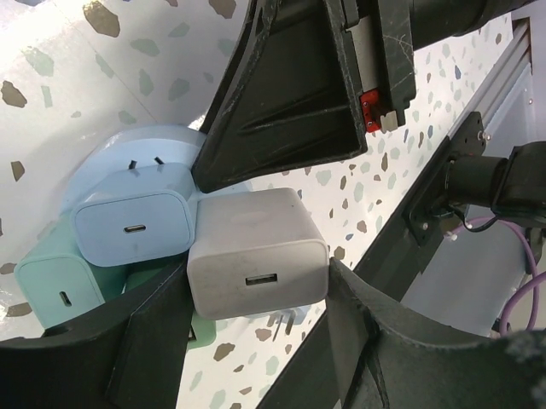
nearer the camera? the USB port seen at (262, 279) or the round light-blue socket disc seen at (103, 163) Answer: The USB port
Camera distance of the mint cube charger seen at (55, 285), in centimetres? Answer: 12.4 cm
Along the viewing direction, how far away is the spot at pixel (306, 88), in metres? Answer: 0.135 m
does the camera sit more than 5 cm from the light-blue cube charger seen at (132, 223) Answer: Yes
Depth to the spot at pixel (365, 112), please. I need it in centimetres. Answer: 14.2 cm
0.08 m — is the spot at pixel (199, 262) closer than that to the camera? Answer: No
